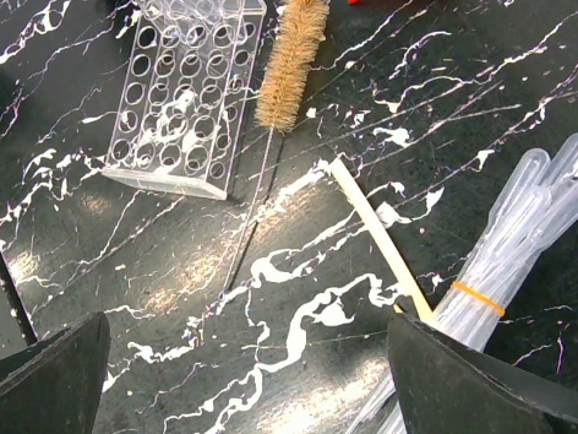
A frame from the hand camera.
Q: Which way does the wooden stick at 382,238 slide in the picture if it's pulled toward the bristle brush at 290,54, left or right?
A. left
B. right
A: A. left
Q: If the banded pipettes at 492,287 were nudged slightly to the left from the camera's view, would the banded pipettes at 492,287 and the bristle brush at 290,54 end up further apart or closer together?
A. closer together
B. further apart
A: A. closer together
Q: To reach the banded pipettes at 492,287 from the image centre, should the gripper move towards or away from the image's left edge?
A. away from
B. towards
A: A. away from
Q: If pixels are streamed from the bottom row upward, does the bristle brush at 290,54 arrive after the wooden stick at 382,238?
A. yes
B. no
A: A. yes
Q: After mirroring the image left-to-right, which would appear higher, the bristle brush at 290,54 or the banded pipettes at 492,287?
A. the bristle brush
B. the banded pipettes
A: A. the bristle brush
